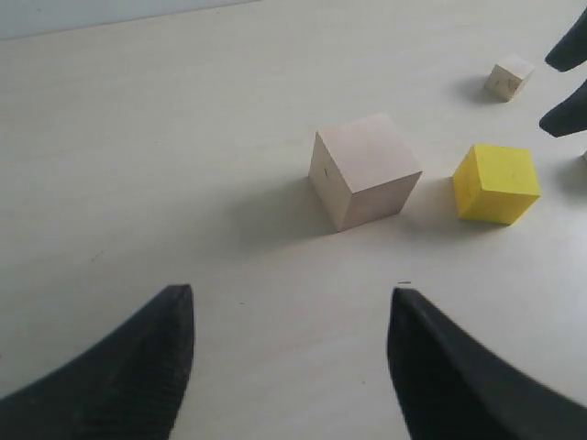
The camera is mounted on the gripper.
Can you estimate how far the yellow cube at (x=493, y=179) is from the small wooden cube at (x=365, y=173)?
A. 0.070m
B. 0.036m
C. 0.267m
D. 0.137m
D
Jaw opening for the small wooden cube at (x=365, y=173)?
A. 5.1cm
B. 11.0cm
B
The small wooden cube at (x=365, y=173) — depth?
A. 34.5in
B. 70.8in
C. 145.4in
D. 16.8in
D
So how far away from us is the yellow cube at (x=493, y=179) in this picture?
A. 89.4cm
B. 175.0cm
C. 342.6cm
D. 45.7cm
D
